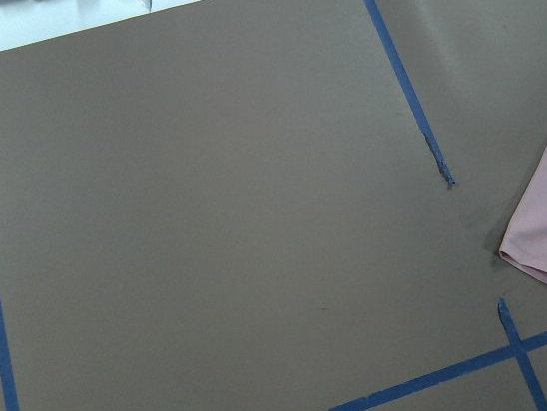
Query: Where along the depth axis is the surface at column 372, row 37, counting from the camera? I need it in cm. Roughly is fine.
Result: 46 cm
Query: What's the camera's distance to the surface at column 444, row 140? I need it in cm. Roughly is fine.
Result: 43 cm
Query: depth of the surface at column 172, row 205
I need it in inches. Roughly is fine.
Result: 16 in
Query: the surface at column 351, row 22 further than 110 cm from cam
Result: no
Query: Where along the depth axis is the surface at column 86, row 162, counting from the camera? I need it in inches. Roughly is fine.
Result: 16 in
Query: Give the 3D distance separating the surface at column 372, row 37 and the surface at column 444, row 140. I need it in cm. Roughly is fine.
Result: 12 cm
